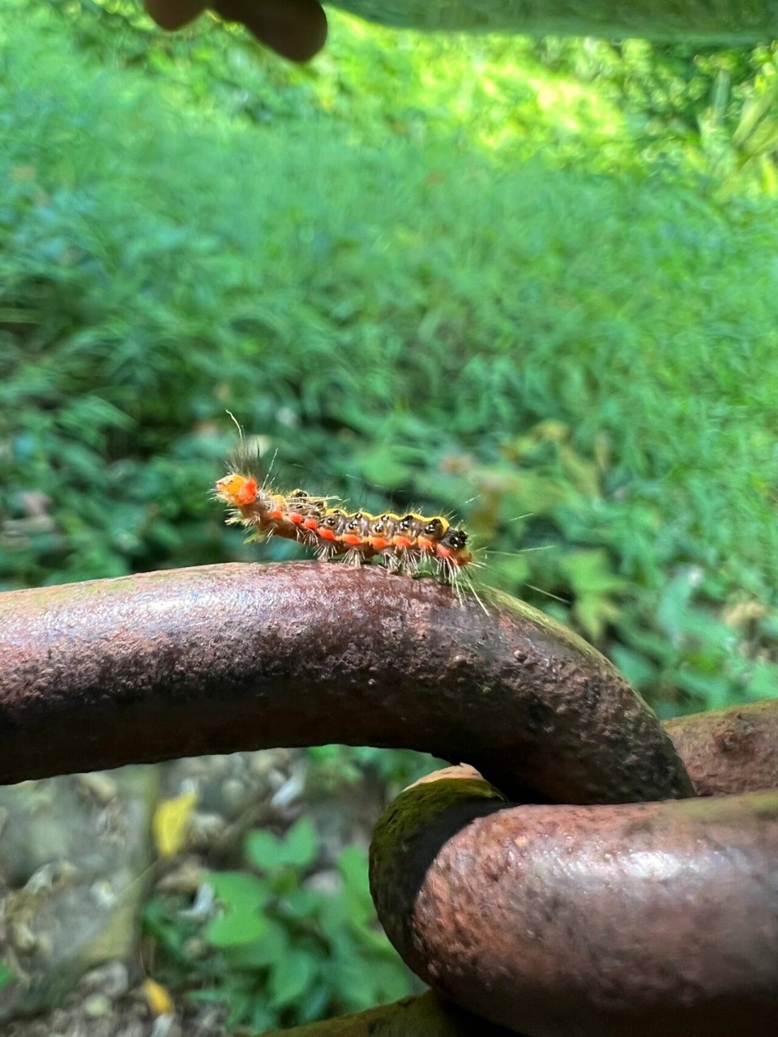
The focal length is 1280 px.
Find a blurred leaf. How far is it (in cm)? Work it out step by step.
Pixel: (237, 910)
Edges: (232, 946), (241, 872)
Span in pixels = √((241 - 232)² + (946 - 872)²) = 75 px
Actual span ≈ 4.2 cm
Depth = focal length · actual span / span in pixels = 1280 · 4.2 / 75 = 71.7 cm
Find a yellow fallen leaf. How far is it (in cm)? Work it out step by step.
Pixel: (173, 823)
Edges: (160, 855), (185, 792)
Span in pixels = √((185 - 160)² + (855 - 792)²) = 68 px
Actual span ≈ 4.2 cm
Depth = focal length · actual span / span in pixels = 1280 · 4.2 / 68 = 79.1 cm
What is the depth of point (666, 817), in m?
0.458
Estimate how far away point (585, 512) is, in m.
0.931
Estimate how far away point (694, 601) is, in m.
0.907
